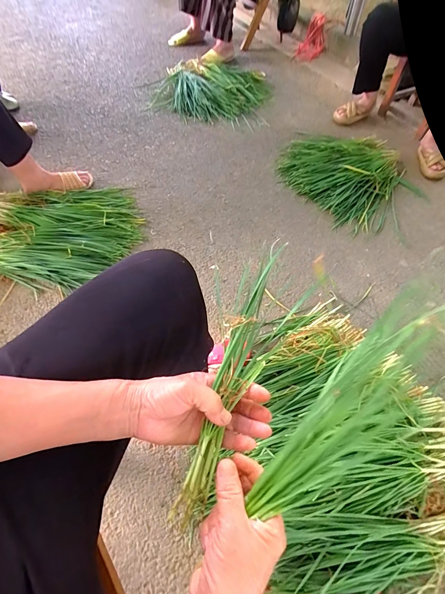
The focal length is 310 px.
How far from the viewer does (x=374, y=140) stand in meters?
1.365

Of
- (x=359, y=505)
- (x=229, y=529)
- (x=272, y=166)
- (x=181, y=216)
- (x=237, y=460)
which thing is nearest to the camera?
(x=229, y=529)

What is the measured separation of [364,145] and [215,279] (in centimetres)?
93.7

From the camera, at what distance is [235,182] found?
143.5 centimetres

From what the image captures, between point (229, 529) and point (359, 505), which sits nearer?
point (229, 529)

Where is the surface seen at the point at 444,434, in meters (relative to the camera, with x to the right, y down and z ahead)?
(0.435, 0.268, 0.601)

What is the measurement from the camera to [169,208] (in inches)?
52.66

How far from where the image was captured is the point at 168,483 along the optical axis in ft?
2.248

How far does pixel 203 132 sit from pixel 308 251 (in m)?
1.249

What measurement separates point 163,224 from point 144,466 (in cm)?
89.0

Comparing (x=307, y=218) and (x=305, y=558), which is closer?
(x=305, y=558)

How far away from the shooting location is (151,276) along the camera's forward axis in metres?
0.362

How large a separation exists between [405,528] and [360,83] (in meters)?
1.729

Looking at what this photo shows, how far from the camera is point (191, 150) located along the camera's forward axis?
1785 mm

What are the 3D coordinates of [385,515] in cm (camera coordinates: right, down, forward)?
(31.4, 42.0, 59.2)

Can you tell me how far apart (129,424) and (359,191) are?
130.0cm

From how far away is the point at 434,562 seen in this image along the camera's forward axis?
1.940ft

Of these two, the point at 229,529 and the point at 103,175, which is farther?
the point at 103,175

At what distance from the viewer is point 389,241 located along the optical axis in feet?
3.750

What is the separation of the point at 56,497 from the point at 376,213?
133.5 centimetres

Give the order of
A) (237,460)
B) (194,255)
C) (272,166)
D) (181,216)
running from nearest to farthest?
1. (237,460)
2. (194,255)
3. (181,216)
4. (272,166)

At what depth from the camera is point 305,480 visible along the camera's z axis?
598 mm

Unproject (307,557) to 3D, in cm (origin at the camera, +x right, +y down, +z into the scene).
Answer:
(15.9, 49.0, 57.9)
